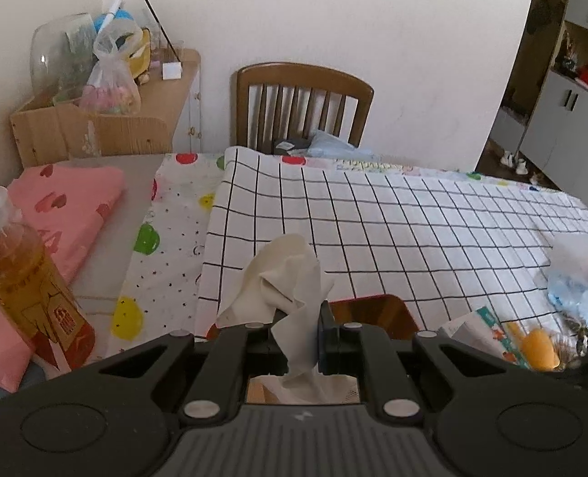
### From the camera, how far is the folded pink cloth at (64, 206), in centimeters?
It's 41.0 centimeters away.

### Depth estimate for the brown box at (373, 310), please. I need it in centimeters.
Around 32.7 centimeters.

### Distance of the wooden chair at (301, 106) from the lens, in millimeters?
Roughly 1148 millimeters from the viewpoint.

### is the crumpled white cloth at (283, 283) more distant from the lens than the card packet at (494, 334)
No

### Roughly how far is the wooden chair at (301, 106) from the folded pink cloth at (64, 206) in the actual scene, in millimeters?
Roughly 923 millimeters in a straight line.

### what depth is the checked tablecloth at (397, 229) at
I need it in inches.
The depth is 19.4 inches.

